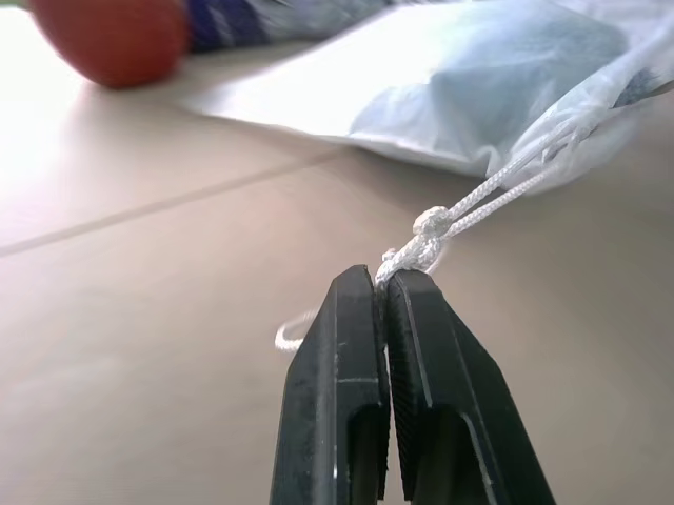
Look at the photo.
Q1. Is the spot at pixel [401, 95] more than 0.5 meters from where the picture was taken? (yes/no)
A1. no

Q2. Taking the spot at pixel [468, 332] as the closer one, how much farther is the spot at pixel [173, 216] (meters)?
A2. 0.106 meters

Q3. Tell me by how much the spot at pixel [203, 178] is farther from the camera than the spot at pixel [377, 286]. Give it in meters.
A3. 0.109 meters

Q4. Which is further off, the spot at pixel [467, 384] or the spot at pixel [225, 304]?
A4. the spot at pixel [225, 304]

Q5. The spot at pixel [225, 304] from the spot at pixel [377, 286], distance (meters)?
A5. 0.067 meters

